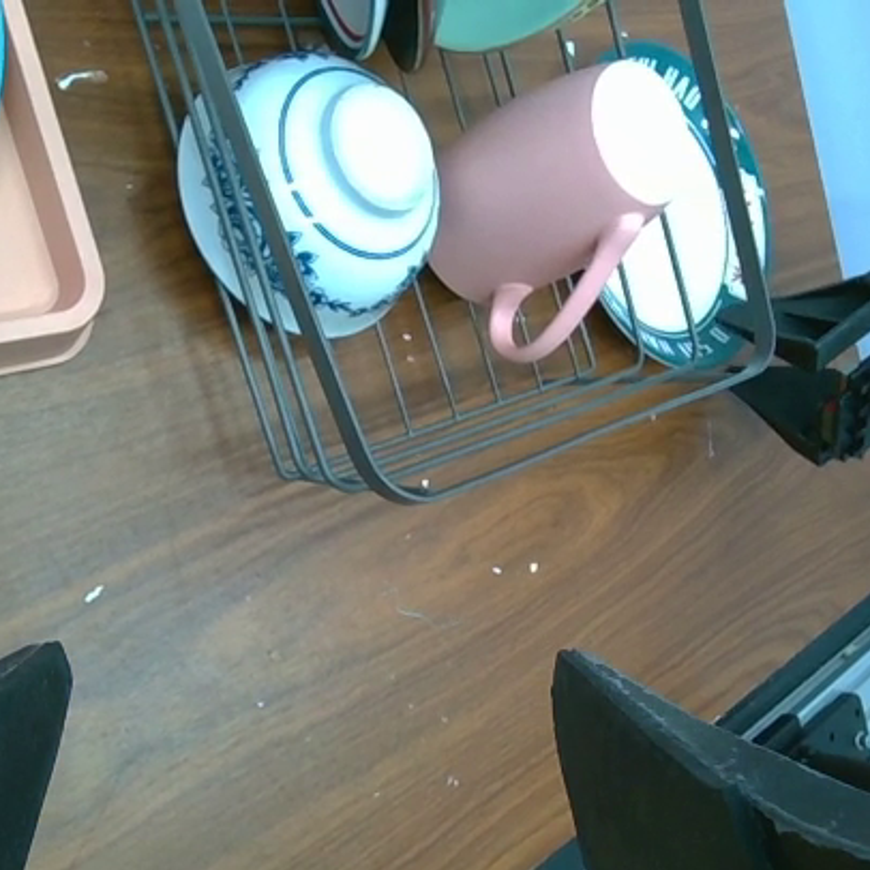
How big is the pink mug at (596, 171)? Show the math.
Actual size ≈ 12.2 cm
Edges: (450, 288), (680, 105)
Apparent size = √((680 − 450)² + (288 − 105)²) = 294 px
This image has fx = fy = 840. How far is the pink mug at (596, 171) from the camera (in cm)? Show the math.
Depth = focal length × actual size / apparent size = 840 × 12.2 / 294 = 34.9 cm
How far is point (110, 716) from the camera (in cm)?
32.9
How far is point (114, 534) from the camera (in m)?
0.334
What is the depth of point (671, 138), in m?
0.336
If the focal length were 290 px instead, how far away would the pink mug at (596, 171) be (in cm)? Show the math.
Depth = focal length × actual size / apparent size = 290 × 12.2 / 294 = 12.0 cm
